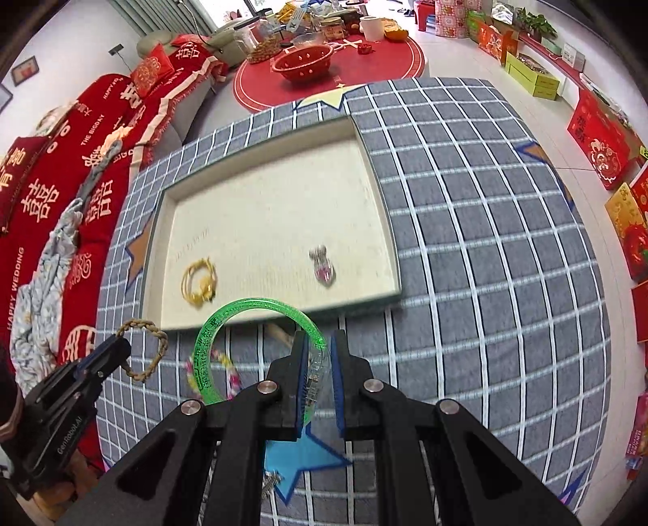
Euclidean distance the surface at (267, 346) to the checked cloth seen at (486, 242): 22 cm
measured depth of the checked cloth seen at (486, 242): 19 cm
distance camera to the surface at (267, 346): 22 cm
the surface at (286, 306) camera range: 13 cm
